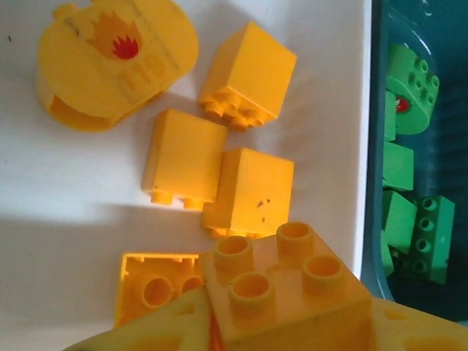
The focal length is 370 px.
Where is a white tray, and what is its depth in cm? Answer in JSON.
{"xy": [69, 206], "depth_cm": 15.0}
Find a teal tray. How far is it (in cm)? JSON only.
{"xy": [434, 8], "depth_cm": 28.0}
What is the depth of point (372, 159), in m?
0.173
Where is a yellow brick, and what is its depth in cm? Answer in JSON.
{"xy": [188, 142], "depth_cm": 16.7}
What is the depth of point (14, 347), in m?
0.137
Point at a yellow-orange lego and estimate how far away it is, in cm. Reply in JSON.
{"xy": [247, 82], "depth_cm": 17.1}
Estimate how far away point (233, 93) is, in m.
0.169
